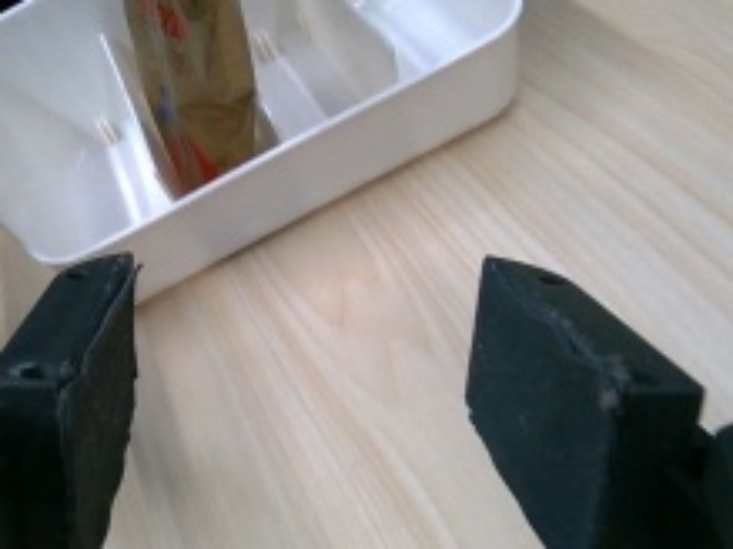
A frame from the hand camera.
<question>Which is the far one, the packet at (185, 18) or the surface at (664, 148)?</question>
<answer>That would be the surface at (664, 148).</answer>
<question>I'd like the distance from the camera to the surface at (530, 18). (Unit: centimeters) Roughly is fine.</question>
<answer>Roughly 37 centimeters.</answer>
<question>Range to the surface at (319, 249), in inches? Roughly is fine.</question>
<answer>About 12 inches.</answer>
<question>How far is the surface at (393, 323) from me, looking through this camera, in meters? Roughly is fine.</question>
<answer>About 0.29 meters.</answer>
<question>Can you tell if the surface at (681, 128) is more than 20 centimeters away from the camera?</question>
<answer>Yes.</answer>
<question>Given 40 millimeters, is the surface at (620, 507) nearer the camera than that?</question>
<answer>No.</answer>
